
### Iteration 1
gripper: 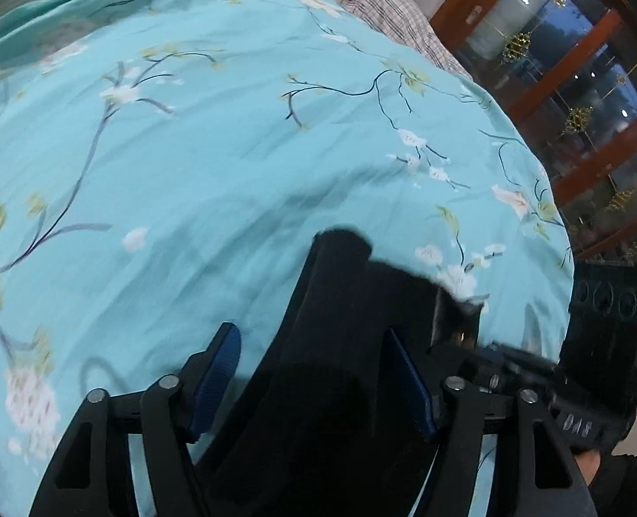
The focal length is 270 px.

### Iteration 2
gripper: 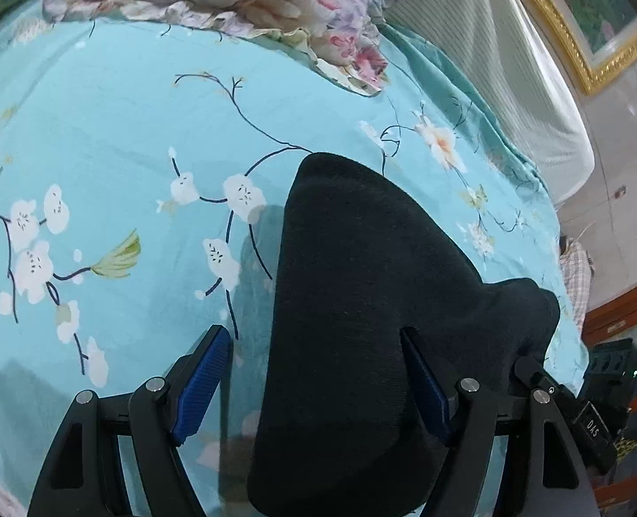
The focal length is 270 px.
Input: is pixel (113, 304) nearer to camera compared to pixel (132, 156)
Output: yes
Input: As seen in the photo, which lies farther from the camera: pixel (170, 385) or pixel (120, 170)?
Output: pixel (120, 170)
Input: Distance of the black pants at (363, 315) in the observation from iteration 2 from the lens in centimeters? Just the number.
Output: 11.0
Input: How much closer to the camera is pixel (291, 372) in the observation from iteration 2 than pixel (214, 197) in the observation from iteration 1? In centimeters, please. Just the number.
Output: 2.2
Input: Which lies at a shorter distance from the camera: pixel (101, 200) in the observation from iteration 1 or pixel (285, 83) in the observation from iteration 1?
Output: pixel (101, 200) in the observation from iteration 1
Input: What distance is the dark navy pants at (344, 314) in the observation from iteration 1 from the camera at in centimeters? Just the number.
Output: 11.6
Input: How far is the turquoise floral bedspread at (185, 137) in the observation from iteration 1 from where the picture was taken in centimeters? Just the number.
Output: 12.3
